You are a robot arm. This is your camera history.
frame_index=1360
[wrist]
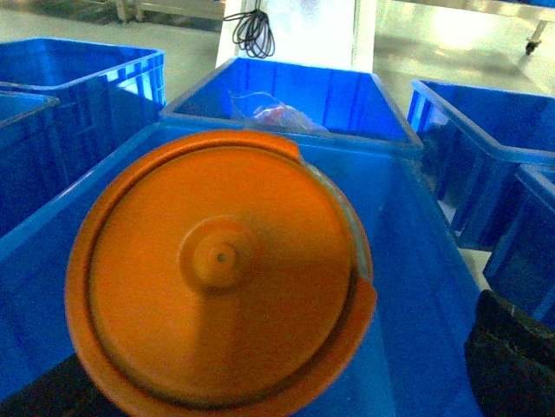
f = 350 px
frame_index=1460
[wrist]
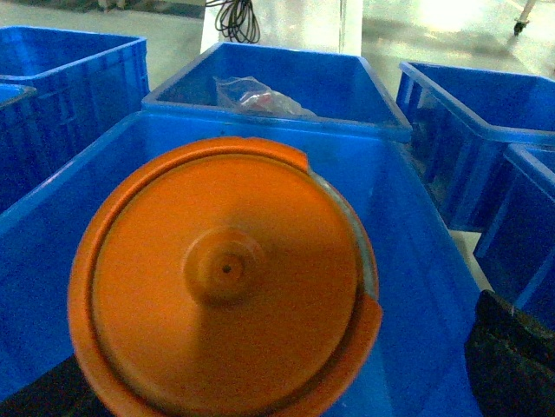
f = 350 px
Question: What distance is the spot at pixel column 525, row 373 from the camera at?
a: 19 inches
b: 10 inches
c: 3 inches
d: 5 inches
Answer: c

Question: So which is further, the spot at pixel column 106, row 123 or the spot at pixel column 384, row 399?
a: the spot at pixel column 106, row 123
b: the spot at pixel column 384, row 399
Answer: a

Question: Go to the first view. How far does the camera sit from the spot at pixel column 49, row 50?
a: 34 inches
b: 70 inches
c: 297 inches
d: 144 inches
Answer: a

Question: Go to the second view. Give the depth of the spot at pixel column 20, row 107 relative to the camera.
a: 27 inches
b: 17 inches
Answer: b

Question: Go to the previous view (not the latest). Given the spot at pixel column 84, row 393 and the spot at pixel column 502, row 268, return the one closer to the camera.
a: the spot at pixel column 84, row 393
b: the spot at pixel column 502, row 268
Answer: a

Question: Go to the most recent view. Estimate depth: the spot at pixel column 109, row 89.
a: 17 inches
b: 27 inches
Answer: b

